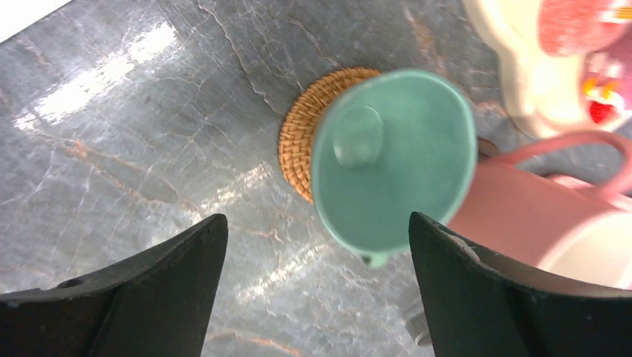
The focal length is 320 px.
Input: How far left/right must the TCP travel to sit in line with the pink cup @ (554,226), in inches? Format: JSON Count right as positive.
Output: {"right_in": 4.6}
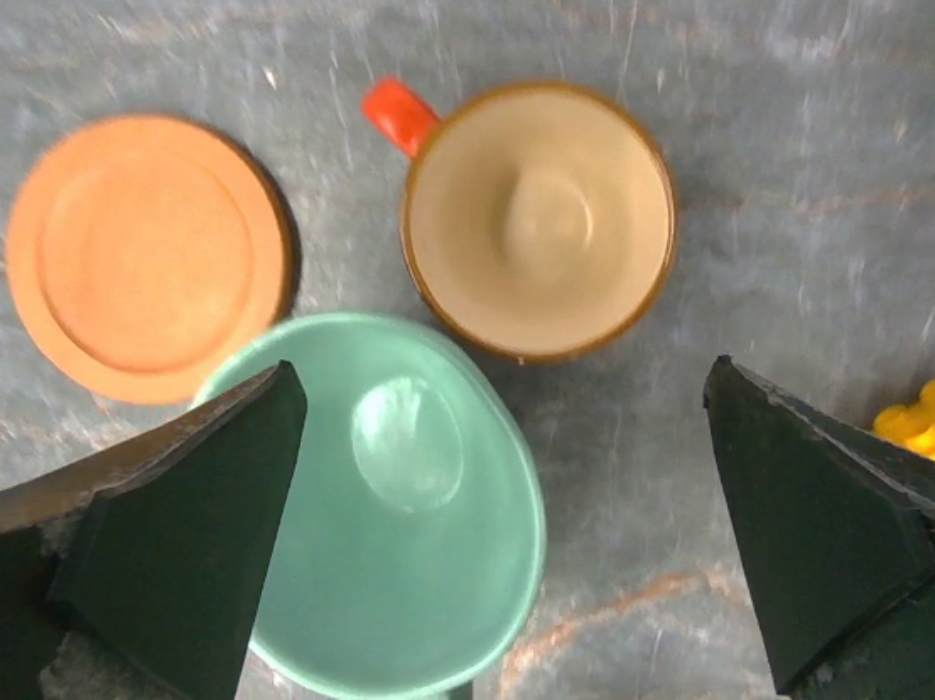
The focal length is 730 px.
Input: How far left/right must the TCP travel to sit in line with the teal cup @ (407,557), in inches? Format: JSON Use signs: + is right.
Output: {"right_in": -1.1}
